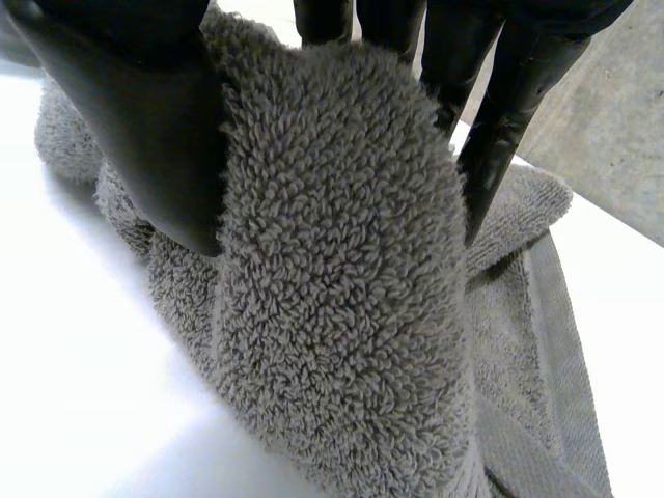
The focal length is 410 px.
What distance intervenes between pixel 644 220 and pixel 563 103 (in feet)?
0.64

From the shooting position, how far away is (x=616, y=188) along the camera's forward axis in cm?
55.8

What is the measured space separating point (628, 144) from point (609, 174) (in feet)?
0.14

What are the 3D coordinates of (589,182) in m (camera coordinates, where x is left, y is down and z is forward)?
(-0.373, -0.091, 0.578)

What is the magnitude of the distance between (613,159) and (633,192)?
0.05 metres

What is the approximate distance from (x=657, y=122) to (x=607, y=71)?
0.09 meters

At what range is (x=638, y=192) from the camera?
541 millimetres

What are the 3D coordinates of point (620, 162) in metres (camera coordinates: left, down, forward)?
(-0.397, -0.113, 0.549)

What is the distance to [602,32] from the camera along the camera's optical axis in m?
0.54

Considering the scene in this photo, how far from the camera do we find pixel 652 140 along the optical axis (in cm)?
52.2

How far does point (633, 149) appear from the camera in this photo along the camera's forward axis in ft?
1.76

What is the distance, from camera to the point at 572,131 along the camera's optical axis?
58.2cm

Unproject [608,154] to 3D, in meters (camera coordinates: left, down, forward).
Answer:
(-0.386, -0.126, 0.557)

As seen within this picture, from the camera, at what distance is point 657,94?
510 mm

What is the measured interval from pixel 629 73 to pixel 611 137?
81mm

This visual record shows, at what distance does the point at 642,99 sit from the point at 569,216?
196mm

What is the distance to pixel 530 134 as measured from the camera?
620 mm

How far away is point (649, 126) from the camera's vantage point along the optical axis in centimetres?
52.1
